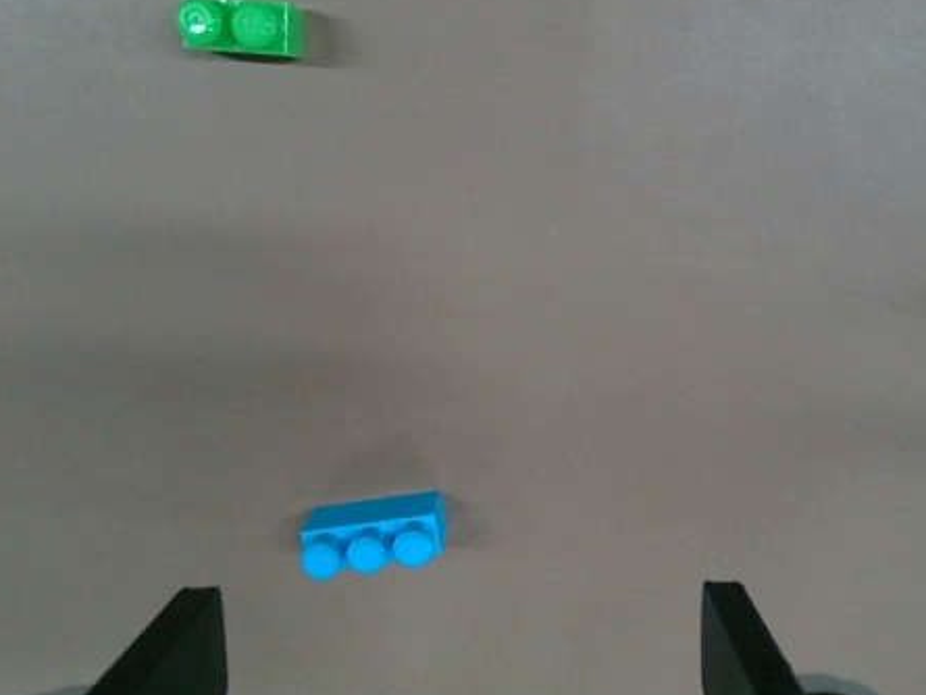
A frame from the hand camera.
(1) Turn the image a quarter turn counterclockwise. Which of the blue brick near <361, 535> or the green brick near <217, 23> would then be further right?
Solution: the blue brick
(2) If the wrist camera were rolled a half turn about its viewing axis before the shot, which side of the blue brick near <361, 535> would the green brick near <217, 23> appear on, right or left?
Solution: right
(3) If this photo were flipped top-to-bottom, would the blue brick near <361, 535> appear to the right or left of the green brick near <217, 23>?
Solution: right
